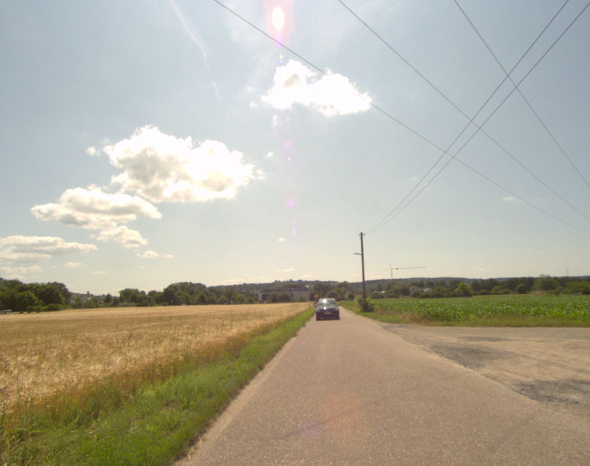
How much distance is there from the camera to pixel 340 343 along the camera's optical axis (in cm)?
1380

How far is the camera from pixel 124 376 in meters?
6.20

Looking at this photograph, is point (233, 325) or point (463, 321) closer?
point (233, 325)

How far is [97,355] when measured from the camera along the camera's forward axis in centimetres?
853

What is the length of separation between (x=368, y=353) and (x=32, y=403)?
8.75 m

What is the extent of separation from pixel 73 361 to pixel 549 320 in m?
20.6

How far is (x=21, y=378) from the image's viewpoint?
243 inches

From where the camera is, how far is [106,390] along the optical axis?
18.5 ft

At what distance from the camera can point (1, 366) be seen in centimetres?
691

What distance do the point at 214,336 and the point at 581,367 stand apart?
34.5 ft

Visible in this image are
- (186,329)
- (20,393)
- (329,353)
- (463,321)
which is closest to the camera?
(20,393)

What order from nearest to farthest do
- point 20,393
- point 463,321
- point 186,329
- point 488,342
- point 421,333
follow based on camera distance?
point 20,393 < point 488,342 < point 186,329 < point 421,333 < point 463,321

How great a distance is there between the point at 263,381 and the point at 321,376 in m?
1.32

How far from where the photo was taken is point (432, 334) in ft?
54.1

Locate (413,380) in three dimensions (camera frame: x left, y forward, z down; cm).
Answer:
(-245, 735, 301)

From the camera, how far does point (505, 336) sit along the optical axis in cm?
1502

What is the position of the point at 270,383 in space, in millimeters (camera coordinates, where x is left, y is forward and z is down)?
(494, 7352, 3045)

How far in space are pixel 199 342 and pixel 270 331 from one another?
737 cm

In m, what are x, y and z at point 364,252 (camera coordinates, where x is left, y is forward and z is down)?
(-7.14, 38.93, 2.06)

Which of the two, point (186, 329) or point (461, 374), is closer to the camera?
point (461, 374)

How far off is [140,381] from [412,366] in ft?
21.1

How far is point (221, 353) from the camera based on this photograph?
10.3 metres
